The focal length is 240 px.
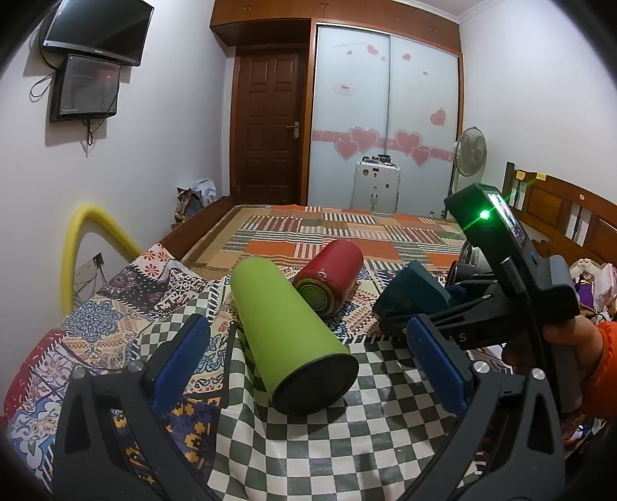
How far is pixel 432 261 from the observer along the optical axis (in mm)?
821

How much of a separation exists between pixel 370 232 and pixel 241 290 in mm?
927

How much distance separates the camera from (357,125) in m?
1.924

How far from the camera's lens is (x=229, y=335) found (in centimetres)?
20.6

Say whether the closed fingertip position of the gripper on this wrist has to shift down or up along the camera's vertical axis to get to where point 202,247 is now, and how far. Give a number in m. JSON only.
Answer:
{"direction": "up", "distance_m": 0.038}

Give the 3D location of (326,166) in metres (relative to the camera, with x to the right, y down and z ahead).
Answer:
(0.160, -0.759, 2.098)

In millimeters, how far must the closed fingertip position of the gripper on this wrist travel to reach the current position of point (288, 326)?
36

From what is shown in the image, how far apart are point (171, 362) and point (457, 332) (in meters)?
0.151

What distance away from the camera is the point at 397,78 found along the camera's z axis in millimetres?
1687

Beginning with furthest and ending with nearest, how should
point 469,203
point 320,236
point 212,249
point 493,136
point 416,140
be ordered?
point 416,140
point 493,136
point 320,236
point 212,249
point 469,203

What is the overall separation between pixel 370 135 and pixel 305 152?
62.4 centimetres

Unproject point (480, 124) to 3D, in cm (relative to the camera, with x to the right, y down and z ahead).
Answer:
(157.2, -113.4, 152.2)

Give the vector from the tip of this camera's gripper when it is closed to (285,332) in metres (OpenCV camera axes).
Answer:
(-0.016, 0.022, 0.022)

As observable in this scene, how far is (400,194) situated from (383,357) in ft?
7.232

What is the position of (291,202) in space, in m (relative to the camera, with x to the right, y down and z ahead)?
(-0.208, -0.553, 2.821)

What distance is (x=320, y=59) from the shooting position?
1.658 meters

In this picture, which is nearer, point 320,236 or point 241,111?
point 320,236

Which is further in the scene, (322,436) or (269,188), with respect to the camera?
(269,188)

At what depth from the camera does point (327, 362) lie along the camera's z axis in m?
0.131

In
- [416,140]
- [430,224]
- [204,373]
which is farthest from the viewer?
[416,140]

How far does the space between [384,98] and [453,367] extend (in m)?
2.327

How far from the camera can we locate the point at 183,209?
1.657m

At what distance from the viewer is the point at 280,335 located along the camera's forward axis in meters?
0.151

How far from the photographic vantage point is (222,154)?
257.7cm

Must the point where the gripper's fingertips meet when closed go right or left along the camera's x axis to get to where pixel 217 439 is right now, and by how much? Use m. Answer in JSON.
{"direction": "left", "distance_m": 0.060}

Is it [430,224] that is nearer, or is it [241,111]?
[430,224]

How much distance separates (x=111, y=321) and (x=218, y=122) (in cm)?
263.1
